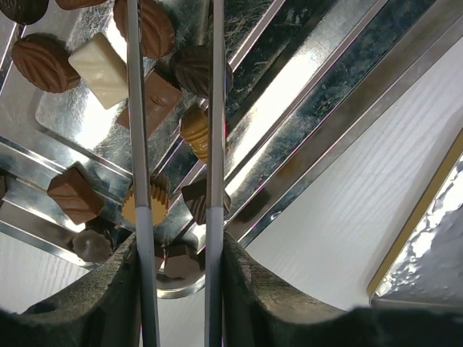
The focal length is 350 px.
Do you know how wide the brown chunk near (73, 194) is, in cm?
2.3 centimetres
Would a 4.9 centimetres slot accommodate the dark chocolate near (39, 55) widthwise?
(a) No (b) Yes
b
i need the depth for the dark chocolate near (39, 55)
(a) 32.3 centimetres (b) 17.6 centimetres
b
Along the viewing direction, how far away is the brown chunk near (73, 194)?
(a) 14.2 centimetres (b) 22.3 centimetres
b
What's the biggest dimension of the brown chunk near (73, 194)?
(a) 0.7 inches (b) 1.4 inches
b
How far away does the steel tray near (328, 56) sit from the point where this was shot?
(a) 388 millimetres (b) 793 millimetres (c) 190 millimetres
c
